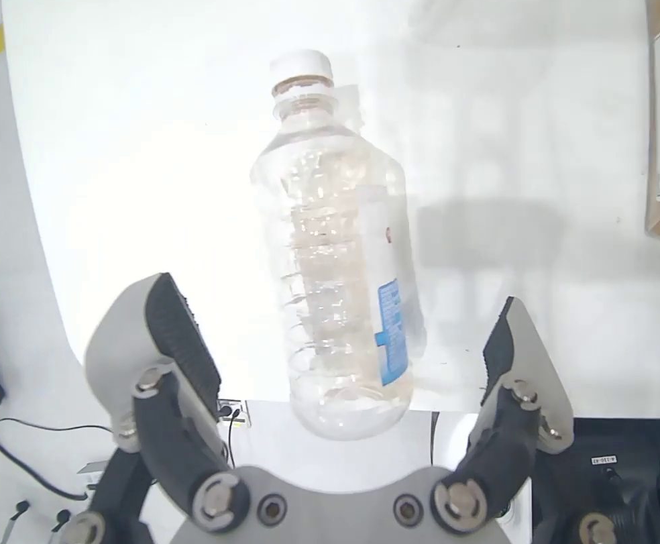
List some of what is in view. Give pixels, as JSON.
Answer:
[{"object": "clear bottle", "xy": [335, 262]}]

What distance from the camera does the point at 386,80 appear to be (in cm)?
17.3

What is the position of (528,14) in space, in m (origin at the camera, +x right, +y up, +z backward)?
(0.097, 0.126, -0.148)

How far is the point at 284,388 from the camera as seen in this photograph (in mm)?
219

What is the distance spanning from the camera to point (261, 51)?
19.0 centimetres

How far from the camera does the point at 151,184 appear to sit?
8.89 inches

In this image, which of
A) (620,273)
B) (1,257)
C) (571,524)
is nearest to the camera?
(571,524)

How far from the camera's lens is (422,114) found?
17.0 cm

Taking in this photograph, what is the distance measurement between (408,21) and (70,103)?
0.242 meters

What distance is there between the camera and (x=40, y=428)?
128.6cm

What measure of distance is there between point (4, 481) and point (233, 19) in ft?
7.619

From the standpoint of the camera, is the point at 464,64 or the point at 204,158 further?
the point at 204,158

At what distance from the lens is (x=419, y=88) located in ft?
0.552

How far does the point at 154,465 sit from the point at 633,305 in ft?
0.710

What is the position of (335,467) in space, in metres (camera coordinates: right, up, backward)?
(0.014, -0.591, -0.933)

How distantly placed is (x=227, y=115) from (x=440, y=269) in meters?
0.160

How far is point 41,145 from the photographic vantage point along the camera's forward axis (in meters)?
0.250

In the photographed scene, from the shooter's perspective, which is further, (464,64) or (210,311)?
(210,311)
